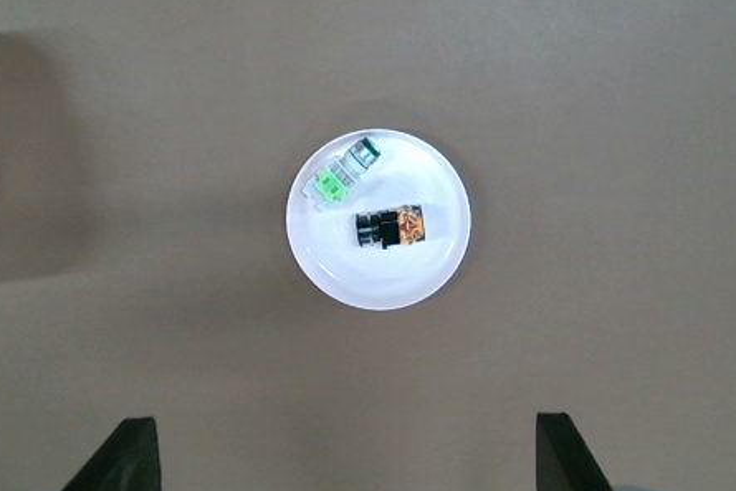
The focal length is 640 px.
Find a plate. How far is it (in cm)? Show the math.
Location: (372, 278)
Edge pixels: (313, 154), (443, 284)
Span in the image = √((443 − 313)² + (284 − 154)²) = 184 px
Physical span ≈ 18.5 cm
Distance = focal length × physical span ÷ span in the image = 640 × 18.5 ÷ 184 = 64.3 cm
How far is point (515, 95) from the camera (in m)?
0.630
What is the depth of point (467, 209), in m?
0.637
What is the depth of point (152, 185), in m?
0.666
